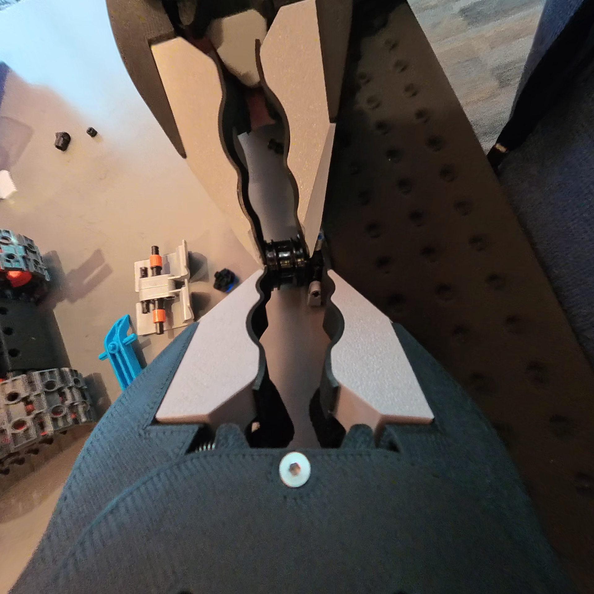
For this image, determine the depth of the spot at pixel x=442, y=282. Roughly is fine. That's 13 cm.
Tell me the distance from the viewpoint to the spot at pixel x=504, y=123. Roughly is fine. Somewhere near 125 cm.
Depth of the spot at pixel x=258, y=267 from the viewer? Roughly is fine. It's roughly 17 cm from the lens.
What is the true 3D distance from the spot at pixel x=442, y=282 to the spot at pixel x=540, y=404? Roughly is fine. roughly 7 cm
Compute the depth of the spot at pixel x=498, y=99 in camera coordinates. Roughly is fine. Around 128 cm.
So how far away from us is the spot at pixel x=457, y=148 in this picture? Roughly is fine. About 14 cm from the camera.
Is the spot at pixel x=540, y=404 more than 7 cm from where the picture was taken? yes
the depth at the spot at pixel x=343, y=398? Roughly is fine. I'd say 7 cm.
